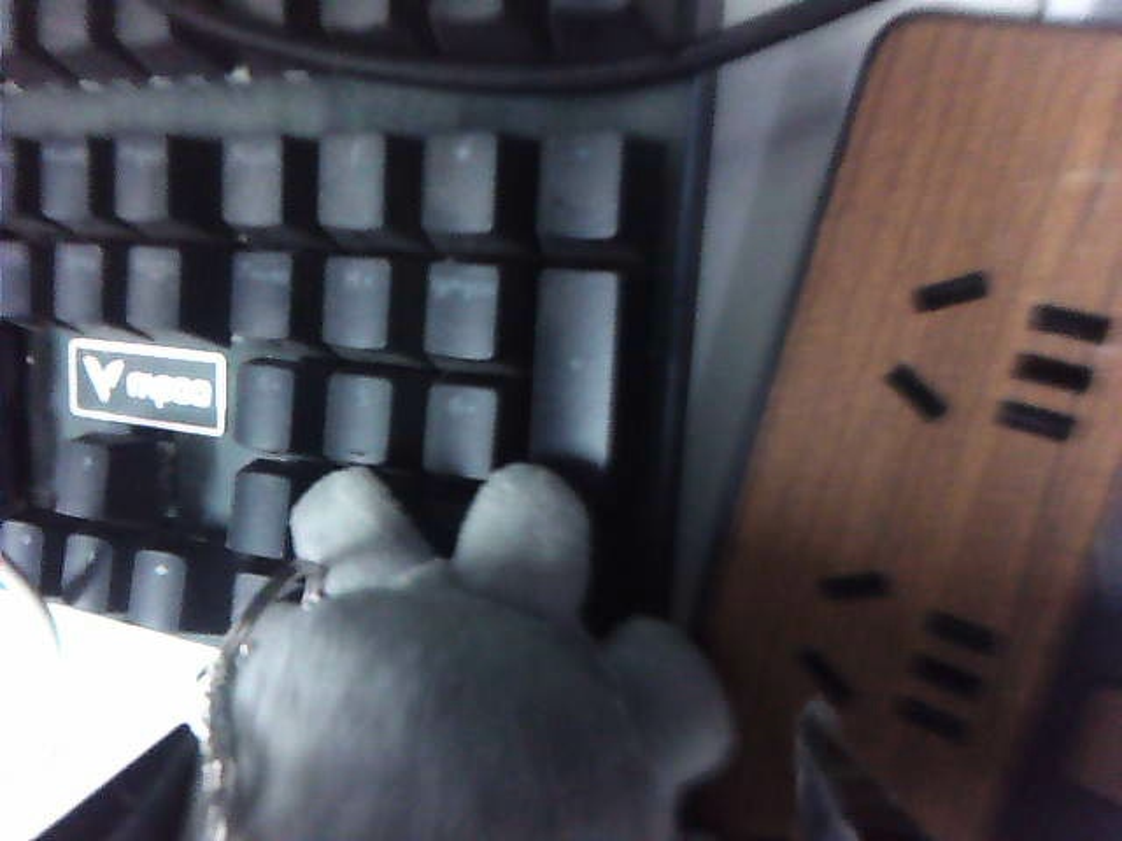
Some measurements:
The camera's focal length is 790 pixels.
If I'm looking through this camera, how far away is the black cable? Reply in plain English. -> 11.4 cm.
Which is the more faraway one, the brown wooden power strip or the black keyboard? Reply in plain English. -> The black keyboard, it's more distant.
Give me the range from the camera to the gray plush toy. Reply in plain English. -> Its depth is about 8.6 cm.
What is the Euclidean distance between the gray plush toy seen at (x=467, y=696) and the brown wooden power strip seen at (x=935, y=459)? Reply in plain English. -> My estimate is 6.7 cm.
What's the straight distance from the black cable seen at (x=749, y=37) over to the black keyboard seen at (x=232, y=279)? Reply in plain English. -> The distance is about 9.7 cm.
